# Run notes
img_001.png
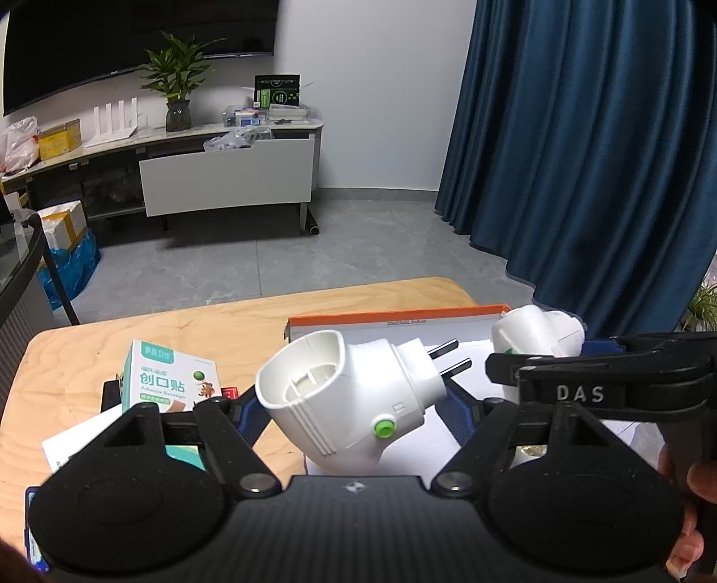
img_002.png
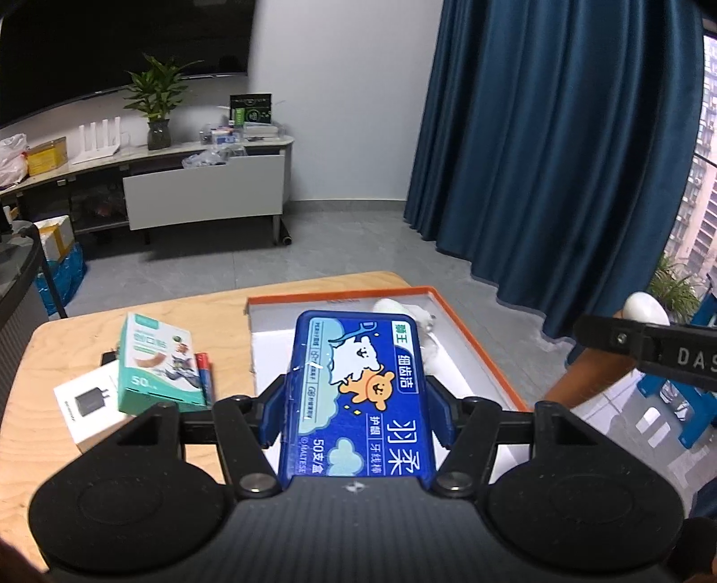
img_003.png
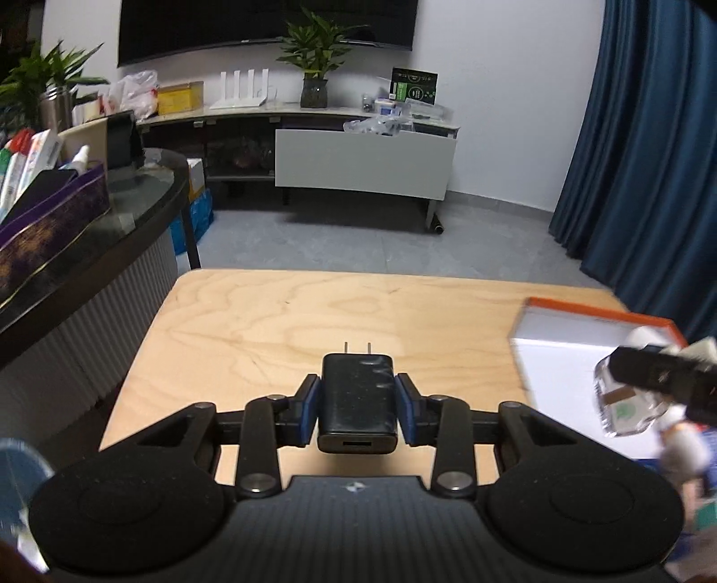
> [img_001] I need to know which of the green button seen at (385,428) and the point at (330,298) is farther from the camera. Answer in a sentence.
Of the green button seen at (385,428) and the point at (330,298), the camera is farther from the point at (330,298).
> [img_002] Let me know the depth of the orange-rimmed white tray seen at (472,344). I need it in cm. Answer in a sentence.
The depth at the orange-rimmed white tray seen at (472,344) is 34.3 cm.
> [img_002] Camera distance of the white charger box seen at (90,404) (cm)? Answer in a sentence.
The range from the camera to the white charger box seen at (90,404) is 19.4 cm.
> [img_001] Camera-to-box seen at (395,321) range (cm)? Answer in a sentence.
The distance from the camera to the box seen at (395,321) comes out to 31.1 cm.
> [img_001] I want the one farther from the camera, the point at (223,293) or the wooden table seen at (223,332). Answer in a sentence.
Looking at the point at (223,293) and the wooden table seen at (223,332), the one further back is the point at (223,293).
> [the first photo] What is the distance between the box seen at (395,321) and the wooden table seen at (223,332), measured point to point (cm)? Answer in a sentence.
The estimated distance from the wooden table seen at (223,332) to the box seen at (395,321) is 17.5 cm.
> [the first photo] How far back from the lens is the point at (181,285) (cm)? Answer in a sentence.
The point at (181,285) sits 97.9 cm from the camera.
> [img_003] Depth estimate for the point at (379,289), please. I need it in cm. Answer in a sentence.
The point at (379,289) appears at a camera distance of 34.1 cm.
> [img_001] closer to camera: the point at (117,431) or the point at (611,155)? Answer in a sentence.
Measured from the camera, the closer of the point at (117,431) and the point at (611,155) is the point at (117,431).
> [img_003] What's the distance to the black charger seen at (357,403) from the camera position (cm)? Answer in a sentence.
The distance from the camera to the black charger seen at (357,403) is 13.5 cm.
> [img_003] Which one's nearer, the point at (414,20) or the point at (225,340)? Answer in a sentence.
For the point at (414,20) versus the point at (225,340), closer to the camera is the point at (225,340).
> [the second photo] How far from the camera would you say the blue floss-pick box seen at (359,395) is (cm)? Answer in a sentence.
In camera coordinates, the blue floss-pick box seen at (359,395) has a depth of 12.7 cm.
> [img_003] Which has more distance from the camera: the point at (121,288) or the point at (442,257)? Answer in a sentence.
Between the point at (442,257) and the point at (121,288), the one lying at greater depth is the point at (442,257).
